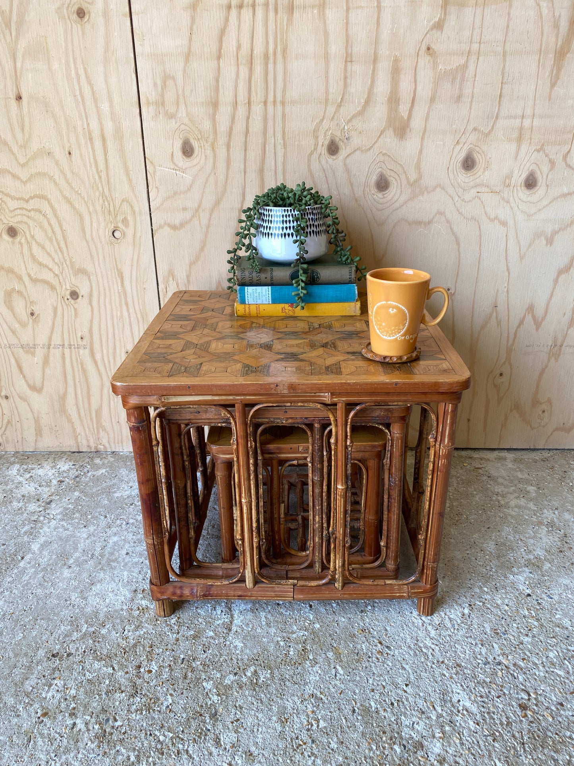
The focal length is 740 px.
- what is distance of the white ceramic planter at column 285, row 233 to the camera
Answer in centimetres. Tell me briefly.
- About 113.2 centimetres from the camera.
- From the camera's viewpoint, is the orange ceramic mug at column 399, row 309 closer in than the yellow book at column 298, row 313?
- yep
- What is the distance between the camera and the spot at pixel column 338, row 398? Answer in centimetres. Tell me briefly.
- Roughly 95.3 centimetres from the viewpoint.
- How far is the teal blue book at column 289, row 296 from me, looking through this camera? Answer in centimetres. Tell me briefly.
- Depth: 114.7 centimetres.
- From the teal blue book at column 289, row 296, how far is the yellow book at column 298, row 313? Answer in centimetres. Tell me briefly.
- Straight line: 3.1 centimetres.
